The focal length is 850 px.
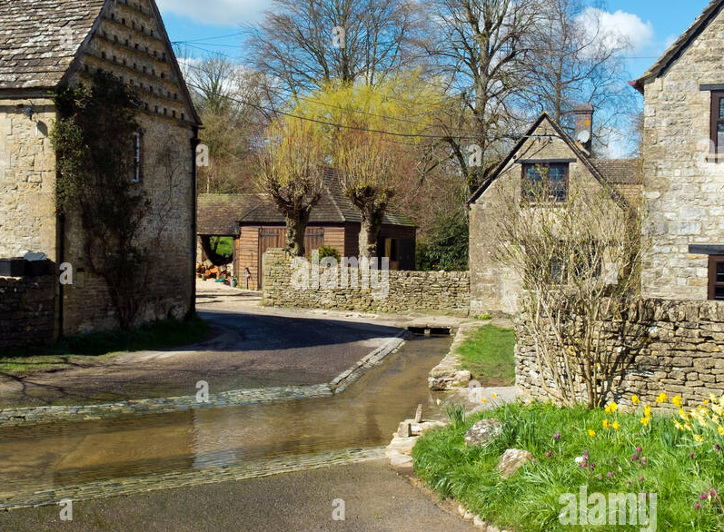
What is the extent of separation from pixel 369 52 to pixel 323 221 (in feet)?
50.8

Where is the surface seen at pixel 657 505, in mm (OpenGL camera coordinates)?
(2580, -2094, -7392)

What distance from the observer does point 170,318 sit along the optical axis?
2377 centimetres

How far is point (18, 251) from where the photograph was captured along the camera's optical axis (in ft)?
63.0

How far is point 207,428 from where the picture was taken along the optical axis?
1329 cm

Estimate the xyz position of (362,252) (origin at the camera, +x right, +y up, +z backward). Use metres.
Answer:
(-0.01, 0.56, -37.11)

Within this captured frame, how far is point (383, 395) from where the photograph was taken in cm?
1683

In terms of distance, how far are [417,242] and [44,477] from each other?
3662 centimetres

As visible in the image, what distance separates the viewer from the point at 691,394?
11.8m

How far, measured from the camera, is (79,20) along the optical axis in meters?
20.6

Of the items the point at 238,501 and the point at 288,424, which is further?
the point at 288,424

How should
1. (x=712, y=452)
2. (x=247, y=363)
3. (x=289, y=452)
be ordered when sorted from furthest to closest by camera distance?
1. (x=247, y=363)
2. (x=289, y=452)
3. (x=712, y=452)

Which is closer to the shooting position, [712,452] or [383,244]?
[712,452]

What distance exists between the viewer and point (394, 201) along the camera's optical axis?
42448 mm

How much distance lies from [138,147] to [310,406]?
1010 centimetres

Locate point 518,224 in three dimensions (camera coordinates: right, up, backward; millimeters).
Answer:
(2416, 631, -13302)

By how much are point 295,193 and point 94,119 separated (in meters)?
15.4

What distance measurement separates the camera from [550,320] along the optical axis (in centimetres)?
1243

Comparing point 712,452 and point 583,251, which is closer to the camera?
point 712,452

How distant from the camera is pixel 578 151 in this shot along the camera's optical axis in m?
31.4

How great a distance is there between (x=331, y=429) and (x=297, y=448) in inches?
59.0

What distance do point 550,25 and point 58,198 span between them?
112 ft

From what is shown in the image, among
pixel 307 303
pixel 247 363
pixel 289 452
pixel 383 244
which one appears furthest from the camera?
pixel 383 244
